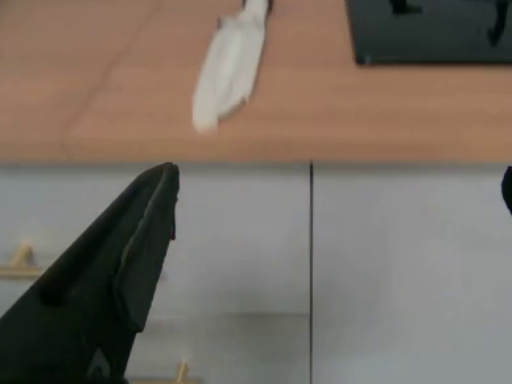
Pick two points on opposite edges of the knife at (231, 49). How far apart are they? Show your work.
Actual size ≈ 3.5 cm
Edge pixels: (210, 43), (260, 59)
Size in pixels = √((260 − 210)² + (59 − 43)²) = 52 px
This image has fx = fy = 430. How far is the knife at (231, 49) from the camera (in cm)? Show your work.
Depth = focal length × actual size ÷ size in pixels = 430 × 3.5 ÷ 52 = 28.9 cm
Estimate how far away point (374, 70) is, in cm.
29.2
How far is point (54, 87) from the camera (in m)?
0.277
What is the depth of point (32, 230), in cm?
31.3
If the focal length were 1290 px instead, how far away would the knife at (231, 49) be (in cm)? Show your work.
Depth = focal length × actual size ÷ size in pixels = 1290 × 3.5 ÷ 52 = 86.8 cm
